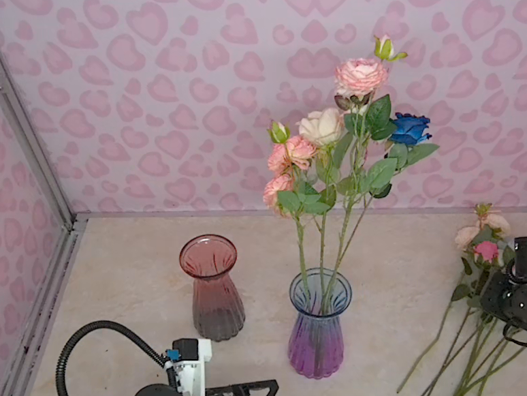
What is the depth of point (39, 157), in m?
1.113
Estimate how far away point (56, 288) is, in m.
1.126
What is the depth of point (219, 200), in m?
1.248
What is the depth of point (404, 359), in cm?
98.4
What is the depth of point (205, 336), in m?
1.000
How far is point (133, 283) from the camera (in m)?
1.114
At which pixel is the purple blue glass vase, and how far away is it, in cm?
(321, 296), 87.0 cm
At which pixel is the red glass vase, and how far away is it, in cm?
(218, 313), 93.9 cm
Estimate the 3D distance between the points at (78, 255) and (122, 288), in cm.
15.1
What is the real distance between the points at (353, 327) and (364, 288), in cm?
11.0
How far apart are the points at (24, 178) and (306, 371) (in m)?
0.731
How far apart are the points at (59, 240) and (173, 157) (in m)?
0.369
